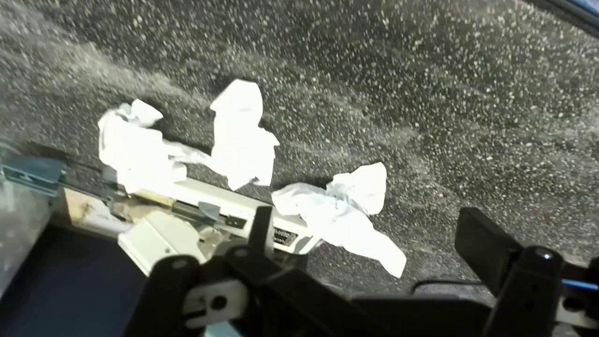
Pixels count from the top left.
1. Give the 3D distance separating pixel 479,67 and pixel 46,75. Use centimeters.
Straight line: 42.5 cm.
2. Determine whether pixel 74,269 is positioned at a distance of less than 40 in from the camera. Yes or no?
yes
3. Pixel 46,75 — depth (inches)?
About 14.3 in from the camera.
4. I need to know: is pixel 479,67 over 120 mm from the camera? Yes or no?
yes
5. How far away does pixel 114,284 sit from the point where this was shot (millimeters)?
Roughly 614 mm from the viewpoint.
